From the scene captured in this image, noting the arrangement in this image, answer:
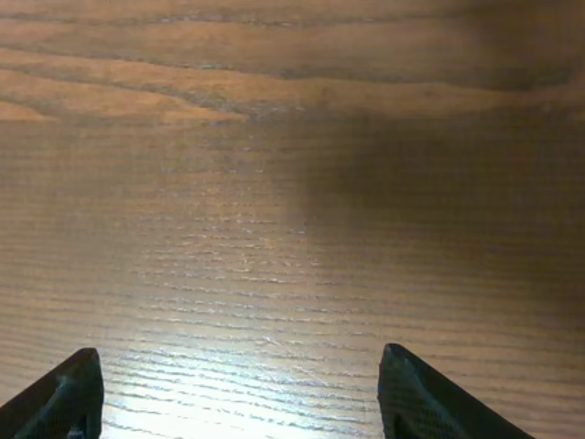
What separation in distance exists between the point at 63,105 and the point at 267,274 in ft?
0.450

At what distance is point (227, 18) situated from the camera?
214mm

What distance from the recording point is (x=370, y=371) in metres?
0.193

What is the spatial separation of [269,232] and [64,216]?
10.4cm

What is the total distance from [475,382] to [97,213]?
185 millimetres

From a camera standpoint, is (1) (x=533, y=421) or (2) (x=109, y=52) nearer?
(1) (x=533, y=421)

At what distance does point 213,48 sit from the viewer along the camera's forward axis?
0.700 feet

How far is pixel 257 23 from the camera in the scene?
8.37 inches

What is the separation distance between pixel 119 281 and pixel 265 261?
0.235 ft

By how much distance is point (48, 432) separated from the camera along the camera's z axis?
0.068 m

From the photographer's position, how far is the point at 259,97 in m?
0.209

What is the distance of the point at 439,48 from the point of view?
0.673ft

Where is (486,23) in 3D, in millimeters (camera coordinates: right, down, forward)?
(84, -86, 205)

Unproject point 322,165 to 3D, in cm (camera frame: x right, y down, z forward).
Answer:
(1.3, -2.4, 20.4)

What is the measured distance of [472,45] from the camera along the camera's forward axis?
0.670 feet

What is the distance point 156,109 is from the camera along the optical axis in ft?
0.697

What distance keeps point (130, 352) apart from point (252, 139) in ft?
0.381

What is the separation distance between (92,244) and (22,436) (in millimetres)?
160

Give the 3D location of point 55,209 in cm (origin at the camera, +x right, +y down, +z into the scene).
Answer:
(-12.0, -0.5, 21.1)
